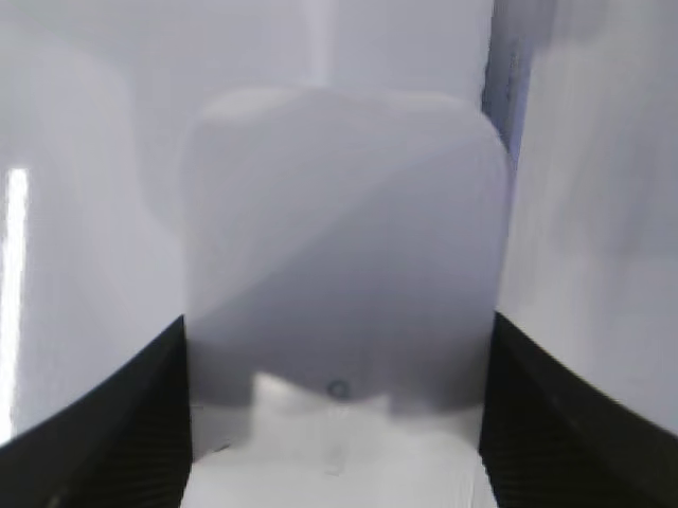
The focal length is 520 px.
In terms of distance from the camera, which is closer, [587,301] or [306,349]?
[306,349]

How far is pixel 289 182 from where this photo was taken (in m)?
0.10

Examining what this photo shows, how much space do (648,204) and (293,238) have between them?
0.20 m

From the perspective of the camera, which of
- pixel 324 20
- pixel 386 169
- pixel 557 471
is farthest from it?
pixel 324 20

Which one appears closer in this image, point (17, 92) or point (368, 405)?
point (368, 405)

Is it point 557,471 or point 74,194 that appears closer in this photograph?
point 557,471

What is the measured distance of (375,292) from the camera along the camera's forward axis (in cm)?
10.3

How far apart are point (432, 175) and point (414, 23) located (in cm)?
14.8

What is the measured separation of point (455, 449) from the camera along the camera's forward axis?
0.11m

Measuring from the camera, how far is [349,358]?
105 millimetres

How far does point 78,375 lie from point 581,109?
0.27m

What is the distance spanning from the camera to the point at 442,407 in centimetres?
10.9

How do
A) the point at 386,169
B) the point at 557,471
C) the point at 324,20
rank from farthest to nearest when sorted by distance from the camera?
the point at 324,20, the point at 386,169, the point at 557,471

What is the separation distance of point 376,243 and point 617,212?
0.18m

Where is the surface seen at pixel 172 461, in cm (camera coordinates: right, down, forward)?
(-3.1, 4.2, 9.6)

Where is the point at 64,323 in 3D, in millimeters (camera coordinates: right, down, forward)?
(-132, 42, 250)

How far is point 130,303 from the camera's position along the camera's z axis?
24.8 centimetres

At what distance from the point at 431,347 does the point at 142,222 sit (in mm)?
179

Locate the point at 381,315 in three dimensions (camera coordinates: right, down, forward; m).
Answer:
(0.008, 0.016, 0.104)

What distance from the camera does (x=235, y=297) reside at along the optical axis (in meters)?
0.10

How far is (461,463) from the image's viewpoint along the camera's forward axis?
0.367 ft

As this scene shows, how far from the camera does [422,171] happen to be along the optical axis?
0.10 metres
